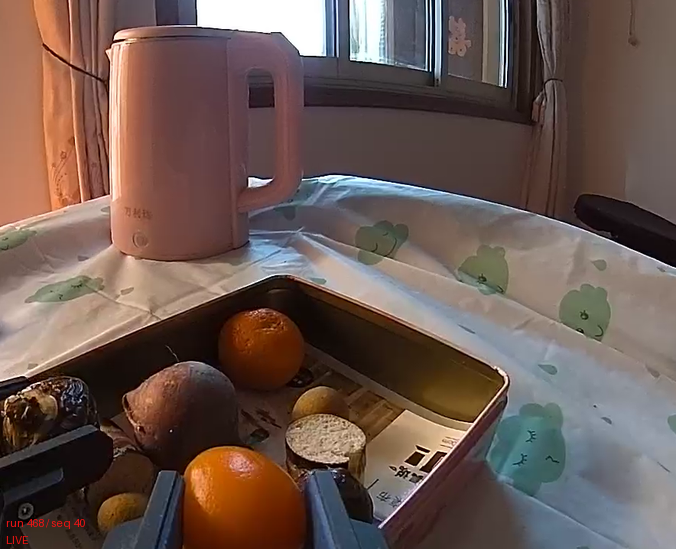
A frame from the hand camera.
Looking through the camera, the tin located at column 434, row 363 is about 229 mm away.
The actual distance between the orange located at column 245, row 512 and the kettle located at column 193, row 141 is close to 350 mm.
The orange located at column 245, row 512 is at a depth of 97 mm.
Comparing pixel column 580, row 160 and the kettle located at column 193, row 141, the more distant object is pixel column 580, row 160.
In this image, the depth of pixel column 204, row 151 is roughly 391 mm.
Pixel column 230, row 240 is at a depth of 437 mm.
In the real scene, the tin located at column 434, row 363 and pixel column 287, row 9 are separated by 1391 mm, point to point.
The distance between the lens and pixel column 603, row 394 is 274 mm.
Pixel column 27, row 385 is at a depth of 135 mm.
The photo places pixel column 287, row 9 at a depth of 1297 mm.
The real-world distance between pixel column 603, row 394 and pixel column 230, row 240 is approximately 343 mm.
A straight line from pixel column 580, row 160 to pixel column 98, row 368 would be 2661 mm long.
